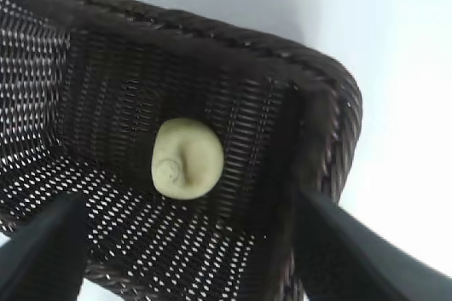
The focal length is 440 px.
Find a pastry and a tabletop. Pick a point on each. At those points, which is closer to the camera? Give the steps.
Pastry: at (187, 158), depth ~ 33.8 cm
Tabletop: at (383, 19), depth ~ 28.9 cm
Comparison: 28.9 < 33.8
Answer: tabletop
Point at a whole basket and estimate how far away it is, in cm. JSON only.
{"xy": [18, 60], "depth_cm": 35.2}
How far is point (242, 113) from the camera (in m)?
0.328
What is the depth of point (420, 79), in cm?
28.4
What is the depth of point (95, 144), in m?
0.381
